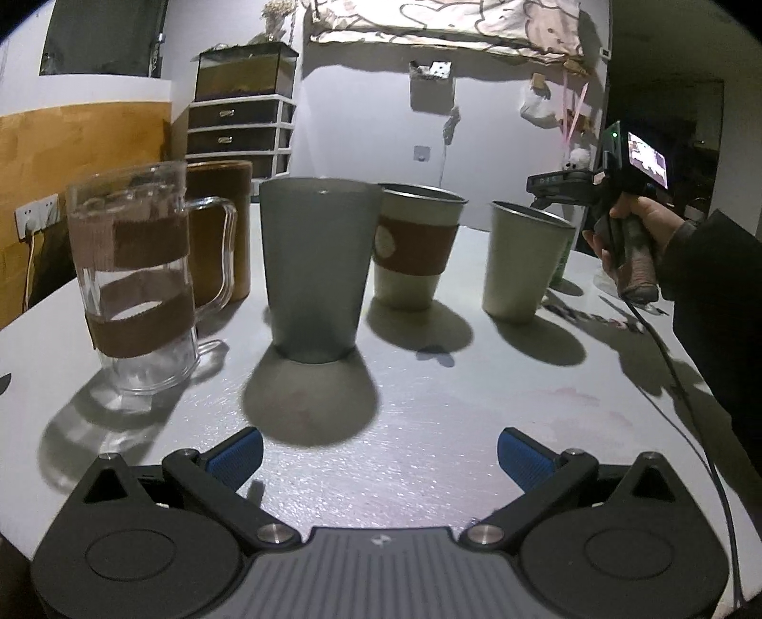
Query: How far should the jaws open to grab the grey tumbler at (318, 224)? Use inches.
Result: About 2.4 in across.
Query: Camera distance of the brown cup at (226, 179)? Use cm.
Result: Around 22.7 cm.
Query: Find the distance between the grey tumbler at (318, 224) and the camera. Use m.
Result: Maybe 0.174 m.
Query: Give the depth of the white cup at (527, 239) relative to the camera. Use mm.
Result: I'd estimate 265 mm.
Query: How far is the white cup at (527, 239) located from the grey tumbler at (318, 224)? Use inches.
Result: About 7.1 in, straight-line.
